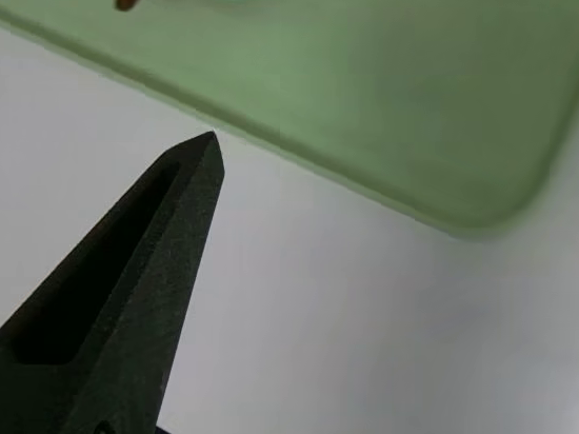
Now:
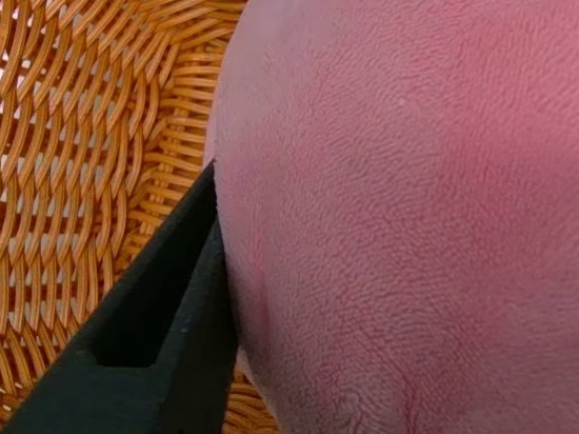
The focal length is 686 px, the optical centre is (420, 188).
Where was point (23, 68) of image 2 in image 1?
out of view
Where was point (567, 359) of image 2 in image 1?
out of view
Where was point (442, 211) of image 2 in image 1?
out of view
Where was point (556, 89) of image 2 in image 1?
out of view
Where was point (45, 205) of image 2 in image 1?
out of view
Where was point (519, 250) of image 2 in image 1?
out of view
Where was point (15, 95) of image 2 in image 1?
out of view
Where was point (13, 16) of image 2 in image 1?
out of view
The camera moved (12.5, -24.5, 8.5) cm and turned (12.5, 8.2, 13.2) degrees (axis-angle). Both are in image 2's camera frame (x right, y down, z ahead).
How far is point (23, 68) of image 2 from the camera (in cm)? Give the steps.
Same point in image 1: out of view, so can't triangulate
Depth by eye ≈ 20.6 cm
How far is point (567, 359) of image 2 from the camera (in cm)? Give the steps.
Same point in image 1: out of view, so can't triangulate
Depth by eye ≈ 7.0 cm
